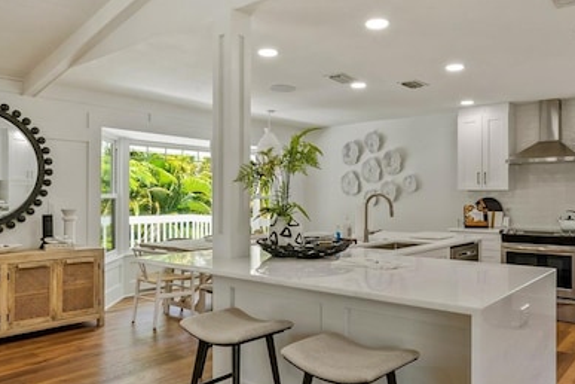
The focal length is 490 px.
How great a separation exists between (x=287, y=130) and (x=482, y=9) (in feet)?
15.4

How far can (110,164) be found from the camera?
6.03m

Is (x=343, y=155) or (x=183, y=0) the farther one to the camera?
(x=343, y=155)

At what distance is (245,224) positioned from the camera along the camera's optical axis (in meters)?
2.93

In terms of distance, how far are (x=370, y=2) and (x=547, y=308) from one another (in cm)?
185

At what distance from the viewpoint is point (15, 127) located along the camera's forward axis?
4.72m

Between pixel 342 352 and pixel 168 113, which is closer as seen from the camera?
pixel 342 352

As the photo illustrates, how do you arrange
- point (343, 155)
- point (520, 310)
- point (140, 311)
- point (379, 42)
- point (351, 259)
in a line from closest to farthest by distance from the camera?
point (520, 310)
point (351, 259)
point (379, 42)
point (140, 311)
point (343, 155)

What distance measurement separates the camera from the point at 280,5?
9.12 ft

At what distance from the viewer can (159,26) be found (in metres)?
3.29

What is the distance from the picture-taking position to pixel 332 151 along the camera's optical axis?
7416 mm

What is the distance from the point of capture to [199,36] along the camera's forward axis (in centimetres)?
330

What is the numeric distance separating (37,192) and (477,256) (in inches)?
178

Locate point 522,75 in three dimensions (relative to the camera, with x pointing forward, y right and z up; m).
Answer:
(4.22, 2.11, 1.04)

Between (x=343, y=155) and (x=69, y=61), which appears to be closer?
(x=69, y=61)

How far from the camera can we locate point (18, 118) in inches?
187

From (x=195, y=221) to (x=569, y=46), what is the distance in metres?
5.17

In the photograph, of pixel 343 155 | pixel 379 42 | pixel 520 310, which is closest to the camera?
pixel 520 310

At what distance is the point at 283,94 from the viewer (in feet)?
17.1

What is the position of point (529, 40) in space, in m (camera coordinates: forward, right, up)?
(3.31, 1.70, 1.06)

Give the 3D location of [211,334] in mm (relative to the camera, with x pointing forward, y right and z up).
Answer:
(2220, -337, -642)

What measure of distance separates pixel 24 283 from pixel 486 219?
4809mm

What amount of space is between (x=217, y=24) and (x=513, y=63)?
245 cm
